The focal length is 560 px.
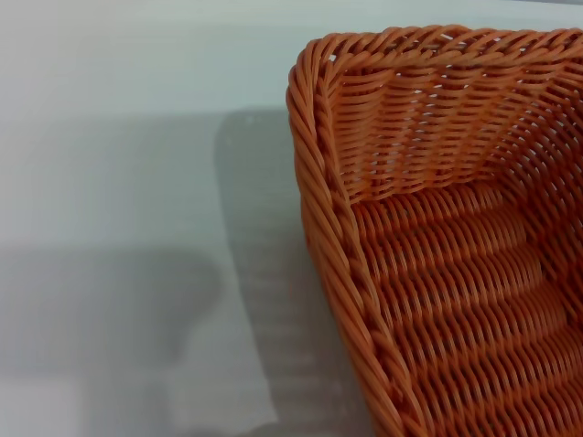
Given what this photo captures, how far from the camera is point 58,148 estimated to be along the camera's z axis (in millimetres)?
304

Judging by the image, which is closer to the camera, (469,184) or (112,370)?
(112,370)

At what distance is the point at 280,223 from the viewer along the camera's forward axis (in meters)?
0.325

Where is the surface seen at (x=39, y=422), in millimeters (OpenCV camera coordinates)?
(-111, 90, 246)

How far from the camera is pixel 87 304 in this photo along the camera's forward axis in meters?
0.274

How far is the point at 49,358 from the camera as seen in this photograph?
25.9 centimetres

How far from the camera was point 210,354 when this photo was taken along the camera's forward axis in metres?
0.281

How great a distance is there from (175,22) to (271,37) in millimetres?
64

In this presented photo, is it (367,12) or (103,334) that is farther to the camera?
(367,12)

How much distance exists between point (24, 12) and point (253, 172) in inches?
6.51

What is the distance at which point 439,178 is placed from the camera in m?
0.348

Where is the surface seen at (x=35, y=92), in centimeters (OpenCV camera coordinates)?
(-14.3, -7.0, 31.4)

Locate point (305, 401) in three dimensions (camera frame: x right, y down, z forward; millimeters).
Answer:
(7, 93, 284)

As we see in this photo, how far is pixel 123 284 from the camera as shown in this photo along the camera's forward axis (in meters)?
0.283

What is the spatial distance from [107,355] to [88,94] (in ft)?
0.497

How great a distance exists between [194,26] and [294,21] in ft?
0.233

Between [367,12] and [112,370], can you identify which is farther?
[367,12]

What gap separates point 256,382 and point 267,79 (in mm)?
194

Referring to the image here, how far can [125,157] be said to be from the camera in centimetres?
31.3

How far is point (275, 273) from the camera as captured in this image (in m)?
0.311

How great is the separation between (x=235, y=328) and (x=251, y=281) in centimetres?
2.8
